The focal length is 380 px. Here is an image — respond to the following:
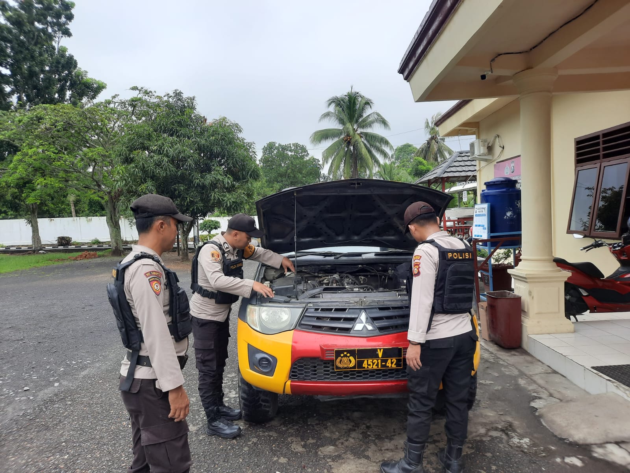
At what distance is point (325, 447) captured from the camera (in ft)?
8.39

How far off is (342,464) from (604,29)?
4.27 m

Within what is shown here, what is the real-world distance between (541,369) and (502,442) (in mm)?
1497

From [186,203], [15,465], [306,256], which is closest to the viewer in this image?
[15,465]

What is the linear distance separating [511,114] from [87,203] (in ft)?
94.4

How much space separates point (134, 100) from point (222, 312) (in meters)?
15.4

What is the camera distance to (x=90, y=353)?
4715 millimetres

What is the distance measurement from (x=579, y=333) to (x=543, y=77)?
290cm

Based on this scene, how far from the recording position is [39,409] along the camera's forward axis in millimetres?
3266

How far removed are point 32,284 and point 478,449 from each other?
1221 centimetres

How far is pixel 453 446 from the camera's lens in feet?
7.32

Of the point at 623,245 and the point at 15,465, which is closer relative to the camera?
the point at 15,465

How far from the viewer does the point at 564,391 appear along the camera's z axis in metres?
3.25

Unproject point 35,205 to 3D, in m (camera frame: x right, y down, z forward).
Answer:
(-14.47, -1.62, 19.59)

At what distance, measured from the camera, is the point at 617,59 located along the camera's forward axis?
14.6 ft

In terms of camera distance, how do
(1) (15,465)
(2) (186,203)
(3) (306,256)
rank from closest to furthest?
(1) (15,465), (3) (306,256), (2) (186,203)

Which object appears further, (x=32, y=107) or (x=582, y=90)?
(x=32, y=107)

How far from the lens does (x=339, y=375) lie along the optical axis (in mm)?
2453

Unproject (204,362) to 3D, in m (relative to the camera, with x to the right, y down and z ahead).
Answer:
(-0.83, 0.95, 2.85)

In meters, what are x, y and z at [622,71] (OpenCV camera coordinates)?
(3.81, -2.04, 4.70)

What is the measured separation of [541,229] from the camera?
14.3 feet

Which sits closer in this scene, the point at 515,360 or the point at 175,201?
the point at 515,360

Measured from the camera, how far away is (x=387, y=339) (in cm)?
244
